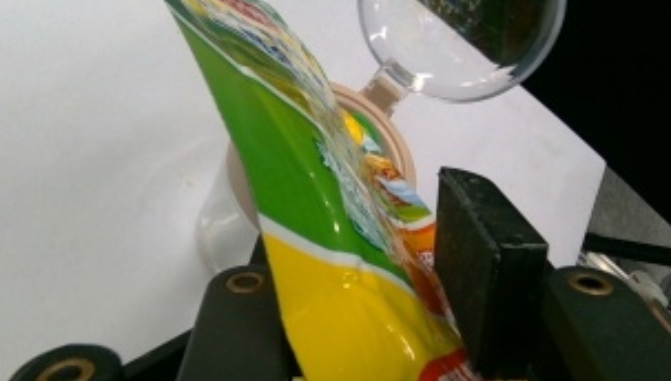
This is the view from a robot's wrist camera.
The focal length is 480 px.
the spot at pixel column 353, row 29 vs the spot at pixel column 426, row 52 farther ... the spot at pixel column 353, row 29
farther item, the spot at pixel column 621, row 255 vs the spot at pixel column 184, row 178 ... the spot at pixel column 621, row 255
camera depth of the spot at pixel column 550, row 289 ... 0.073 meters
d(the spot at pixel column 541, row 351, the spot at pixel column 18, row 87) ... 0.281 meters
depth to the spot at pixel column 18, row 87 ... 0.255 meters
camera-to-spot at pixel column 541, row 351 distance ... 0.076 meters
